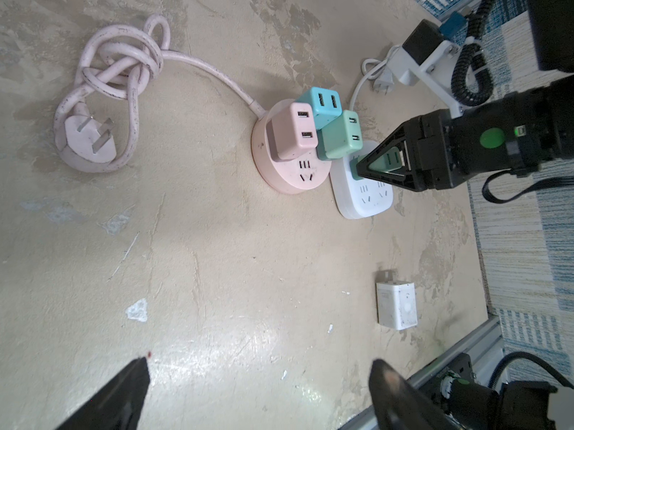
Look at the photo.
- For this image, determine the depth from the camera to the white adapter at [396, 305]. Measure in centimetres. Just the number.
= 35.7
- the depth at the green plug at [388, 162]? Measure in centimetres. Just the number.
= 29.9
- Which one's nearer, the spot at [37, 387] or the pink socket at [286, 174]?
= spot at [37, 387]
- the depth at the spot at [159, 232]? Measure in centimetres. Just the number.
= 20.4
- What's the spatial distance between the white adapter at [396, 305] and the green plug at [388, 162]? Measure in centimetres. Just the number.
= 18.8
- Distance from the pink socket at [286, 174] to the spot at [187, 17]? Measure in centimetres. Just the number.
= 18.8
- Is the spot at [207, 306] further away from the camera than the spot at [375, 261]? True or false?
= False
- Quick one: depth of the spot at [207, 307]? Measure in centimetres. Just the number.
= 22.5
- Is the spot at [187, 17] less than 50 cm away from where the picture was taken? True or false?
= True
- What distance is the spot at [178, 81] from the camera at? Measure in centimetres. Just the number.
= 22.7
